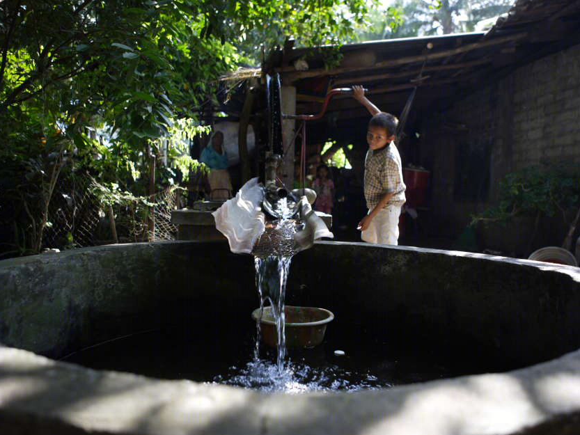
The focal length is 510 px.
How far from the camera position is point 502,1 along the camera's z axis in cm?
2748

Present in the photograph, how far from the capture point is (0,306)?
88.8 inches

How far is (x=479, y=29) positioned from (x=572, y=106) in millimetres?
24297

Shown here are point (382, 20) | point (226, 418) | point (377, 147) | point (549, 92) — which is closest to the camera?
point (226, 418)

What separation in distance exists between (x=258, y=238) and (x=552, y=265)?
1566 millimetres

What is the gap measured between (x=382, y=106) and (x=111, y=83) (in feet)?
24.7

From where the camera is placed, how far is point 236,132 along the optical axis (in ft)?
34.3

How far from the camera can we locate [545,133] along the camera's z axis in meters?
7.30

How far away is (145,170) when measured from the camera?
6.49 metres

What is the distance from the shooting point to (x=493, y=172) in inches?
344

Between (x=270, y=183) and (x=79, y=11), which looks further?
(x=270, y=183)

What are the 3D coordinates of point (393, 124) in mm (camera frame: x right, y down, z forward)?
(819, -742, 4048)

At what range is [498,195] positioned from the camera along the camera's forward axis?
8495 millimetres

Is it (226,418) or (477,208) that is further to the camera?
(477,208)

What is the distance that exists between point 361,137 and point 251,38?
3.73 m

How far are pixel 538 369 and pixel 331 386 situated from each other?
156cm

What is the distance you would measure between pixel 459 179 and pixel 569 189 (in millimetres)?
3669

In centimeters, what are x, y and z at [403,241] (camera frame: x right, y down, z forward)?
(202, 43, 905)

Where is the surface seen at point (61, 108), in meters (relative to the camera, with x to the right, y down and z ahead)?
(-1.49, -0.72, 3.31)

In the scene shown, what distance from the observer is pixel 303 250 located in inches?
137

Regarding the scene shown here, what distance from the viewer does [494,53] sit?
7454mm

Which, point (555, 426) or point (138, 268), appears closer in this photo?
point (555, 426)

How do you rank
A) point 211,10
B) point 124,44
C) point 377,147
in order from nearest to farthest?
point 124,44, point 211,10, point 377,147
